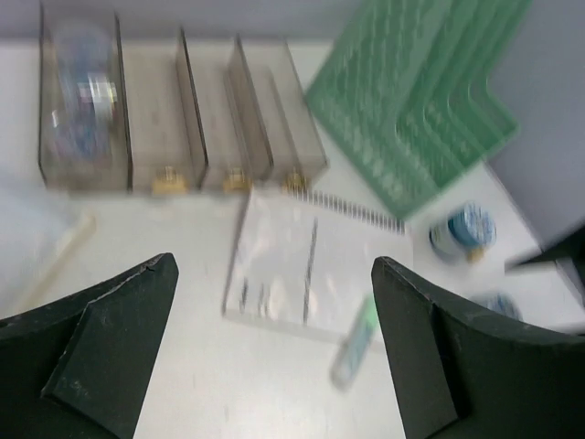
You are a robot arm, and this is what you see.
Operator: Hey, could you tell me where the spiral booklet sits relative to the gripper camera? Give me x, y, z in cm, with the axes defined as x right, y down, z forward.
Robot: (3.0, 3.0, 45.9)
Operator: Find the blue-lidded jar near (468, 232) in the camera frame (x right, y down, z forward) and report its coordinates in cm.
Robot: (26.0, 1.4, 50.7)
